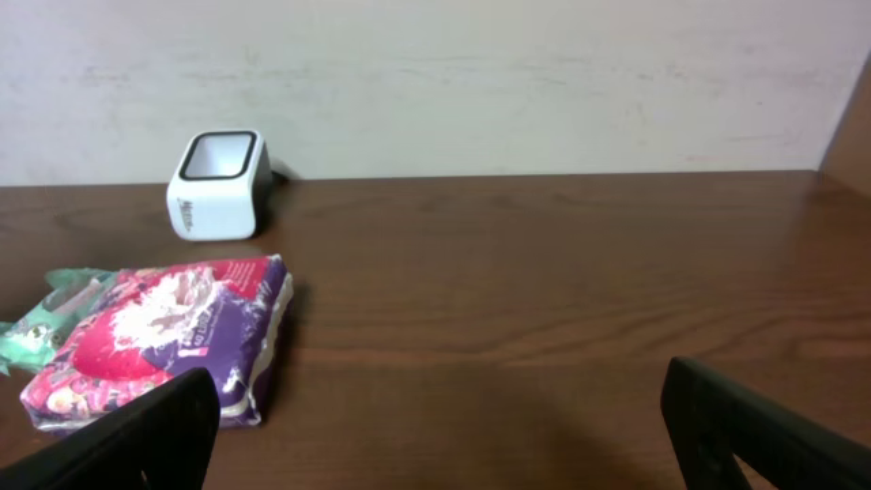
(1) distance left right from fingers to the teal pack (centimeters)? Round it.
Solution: left by 26 cm
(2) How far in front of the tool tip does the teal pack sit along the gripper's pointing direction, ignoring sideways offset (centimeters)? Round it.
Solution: 16 cm
